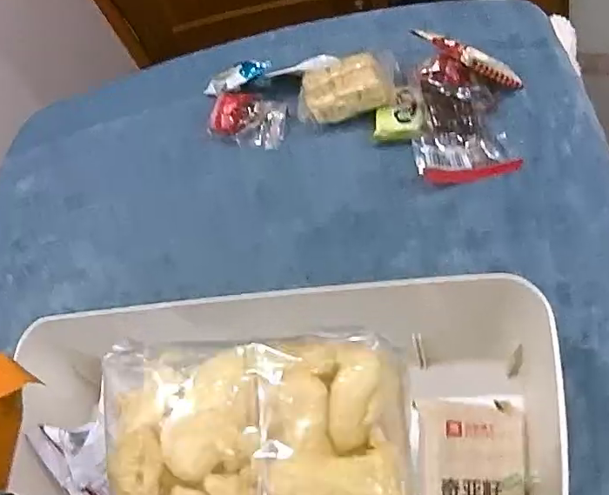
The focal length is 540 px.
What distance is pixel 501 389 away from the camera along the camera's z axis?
0.28m

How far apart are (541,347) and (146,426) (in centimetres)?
19.1

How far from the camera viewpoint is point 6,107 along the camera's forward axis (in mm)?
1227

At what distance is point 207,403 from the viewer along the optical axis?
0.347 feet

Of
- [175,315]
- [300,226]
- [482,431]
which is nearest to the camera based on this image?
[482,431]

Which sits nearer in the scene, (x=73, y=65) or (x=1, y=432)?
(x=1, y=432)

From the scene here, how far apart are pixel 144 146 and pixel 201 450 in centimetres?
46.9

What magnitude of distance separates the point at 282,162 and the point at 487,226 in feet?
0.59

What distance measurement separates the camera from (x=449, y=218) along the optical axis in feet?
1.20

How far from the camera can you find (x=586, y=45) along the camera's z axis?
855 mm

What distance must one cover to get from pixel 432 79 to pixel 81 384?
0.36 metres

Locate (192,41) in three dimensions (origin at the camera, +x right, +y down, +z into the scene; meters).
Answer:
(-0.365, -0.730, 1.723)

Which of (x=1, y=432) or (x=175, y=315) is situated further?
(x=175, y=315)

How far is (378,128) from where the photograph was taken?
417 mm

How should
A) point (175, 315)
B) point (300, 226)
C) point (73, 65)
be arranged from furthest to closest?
point (73, 65) → point (300, 226) → point (175, 315)

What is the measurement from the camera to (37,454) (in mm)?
295

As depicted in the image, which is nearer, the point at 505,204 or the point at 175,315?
the point at 175,315

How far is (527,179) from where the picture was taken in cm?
36.6

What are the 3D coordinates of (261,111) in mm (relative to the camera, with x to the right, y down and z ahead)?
(-37, -123, 467)

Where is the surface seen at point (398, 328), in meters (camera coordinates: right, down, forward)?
(0.050, 0.042, 0.279)

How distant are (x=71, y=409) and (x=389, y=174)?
291 millimetres

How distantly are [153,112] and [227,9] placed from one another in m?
1.23

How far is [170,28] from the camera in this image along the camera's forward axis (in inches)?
66.04
